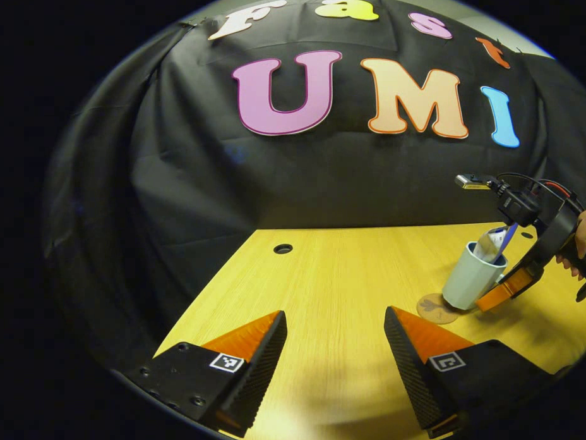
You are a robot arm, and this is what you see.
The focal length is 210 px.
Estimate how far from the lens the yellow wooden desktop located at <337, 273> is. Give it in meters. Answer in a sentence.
From the viewpoint of this photo, the yellow wooden desktop located at <337, 273> is 0.407 meters away.
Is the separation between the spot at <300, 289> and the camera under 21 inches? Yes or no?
Yes
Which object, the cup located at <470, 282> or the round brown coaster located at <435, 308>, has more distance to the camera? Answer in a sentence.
Between the cup located at <470, 282> and the round brown coaster located at <435, 308>, the object deeper in the scene is the round brown coaster.
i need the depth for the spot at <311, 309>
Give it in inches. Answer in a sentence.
The estimated depth of the spot at <311, 309> from the camera is 12.4 inches.
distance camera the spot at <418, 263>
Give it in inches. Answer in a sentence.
Along the camera's viewing axis, the spot at <418, 263> is 15.2 inches out.
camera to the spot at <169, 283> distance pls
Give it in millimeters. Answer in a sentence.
Measured from the camera, the spot at <169, 283> is 704 millimeters away.
